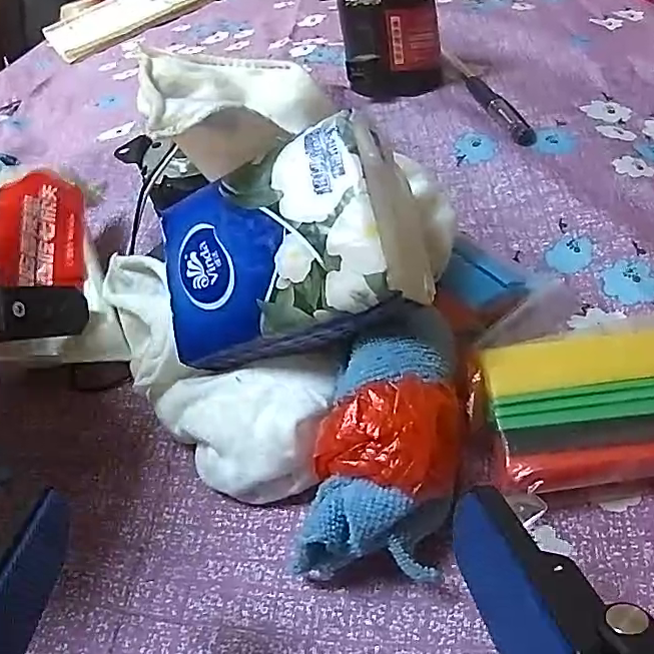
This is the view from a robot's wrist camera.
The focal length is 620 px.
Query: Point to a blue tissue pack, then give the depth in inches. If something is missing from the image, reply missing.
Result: (237,274), 6.5 in
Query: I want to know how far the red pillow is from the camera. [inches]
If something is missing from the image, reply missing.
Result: missing
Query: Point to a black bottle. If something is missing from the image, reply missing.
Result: (393,34)
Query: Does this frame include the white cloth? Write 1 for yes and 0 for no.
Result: 1
